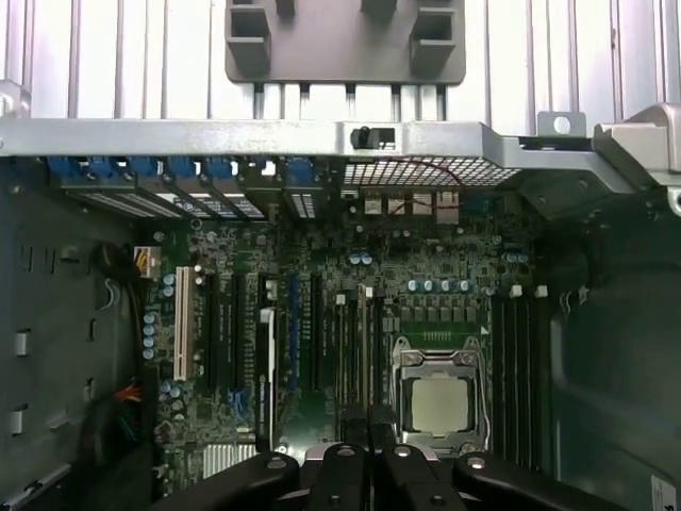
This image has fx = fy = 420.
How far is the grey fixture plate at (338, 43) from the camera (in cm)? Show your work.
Physical span ≈ 20.3 cm
Opposite edges: (227, 42), (464, 42)
Span in the image = 464 − 227 = 237 px
Distance = focal length × physical span / span in the image = 420 × 20.3 / 237 = 36.0 cm
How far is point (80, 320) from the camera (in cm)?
25.9
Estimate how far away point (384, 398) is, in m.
0.328
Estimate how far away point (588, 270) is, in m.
0.288
